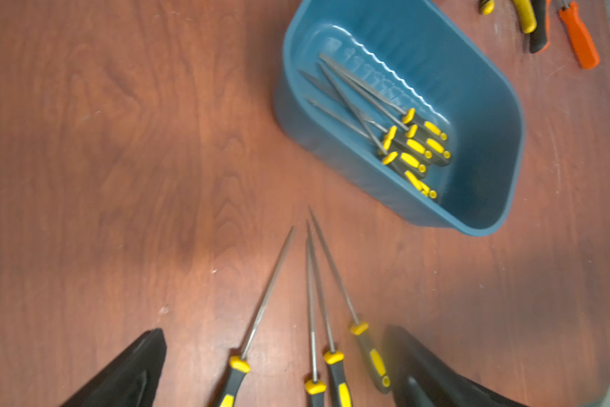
> my fingertips and the blue storage box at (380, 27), less than 66 centimetres apart? Write 1 for yes and 0 for no.
1
